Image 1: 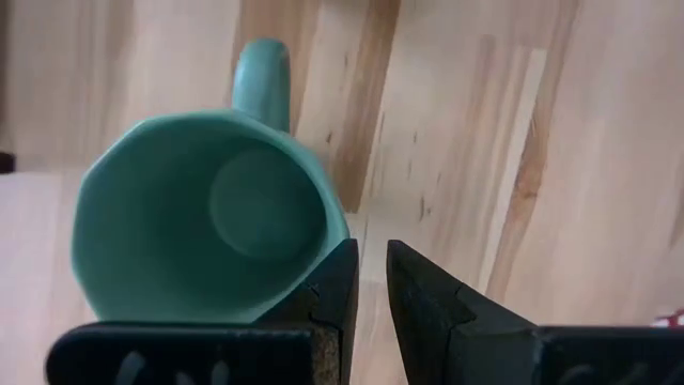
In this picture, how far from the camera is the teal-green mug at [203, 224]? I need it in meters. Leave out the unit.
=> 0.183
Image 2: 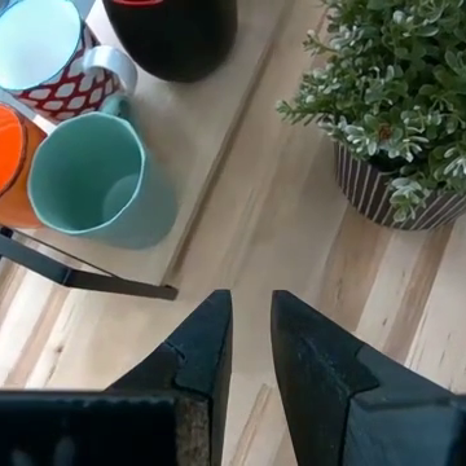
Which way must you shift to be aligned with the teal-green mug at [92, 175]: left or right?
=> left
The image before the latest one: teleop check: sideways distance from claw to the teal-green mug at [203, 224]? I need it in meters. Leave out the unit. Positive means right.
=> -0.085
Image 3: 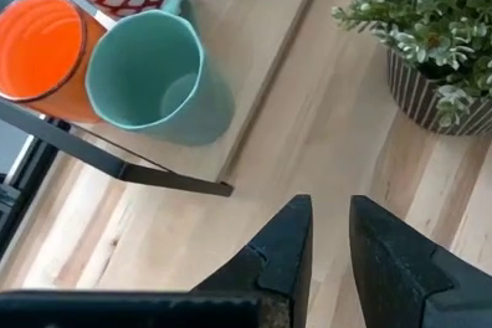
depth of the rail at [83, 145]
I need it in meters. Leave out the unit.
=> 0.226
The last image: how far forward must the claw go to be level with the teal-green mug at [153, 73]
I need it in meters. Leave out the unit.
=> 0.242
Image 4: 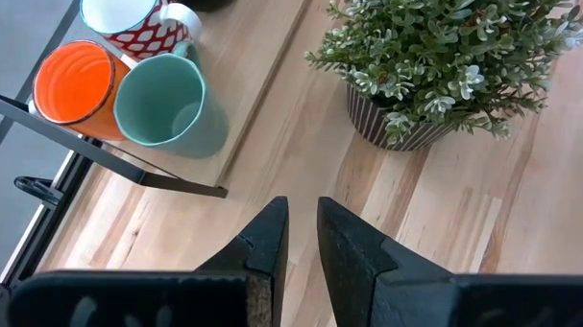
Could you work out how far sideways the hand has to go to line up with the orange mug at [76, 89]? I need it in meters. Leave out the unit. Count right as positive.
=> -0.213
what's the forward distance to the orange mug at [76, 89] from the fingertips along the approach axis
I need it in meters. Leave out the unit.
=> 0.216
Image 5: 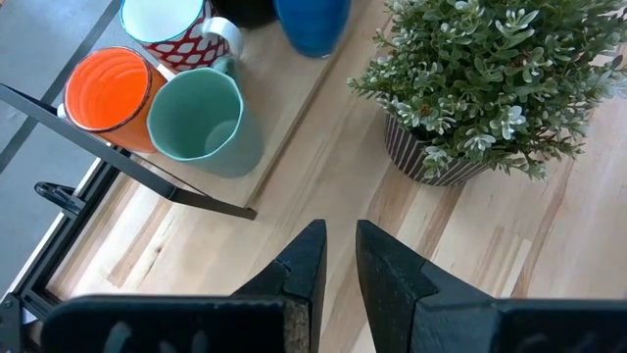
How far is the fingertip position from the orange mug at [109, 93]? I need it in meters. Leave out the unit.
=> 0.305
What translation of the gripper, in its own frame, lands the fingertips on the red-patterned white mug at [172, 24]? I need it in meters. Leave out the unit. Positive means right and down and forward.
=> (-0.143, -0.091, 0.225)
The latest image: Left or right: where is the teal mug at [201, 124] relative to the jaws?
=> left
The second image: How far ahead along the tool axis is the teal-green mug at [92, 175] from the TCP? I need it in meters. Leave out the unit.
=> 0.245
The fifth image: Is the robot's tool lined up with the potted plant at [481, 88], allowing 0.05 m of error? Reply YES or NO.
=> NO
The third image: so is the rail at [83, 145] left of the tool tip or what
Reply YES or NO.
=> YES
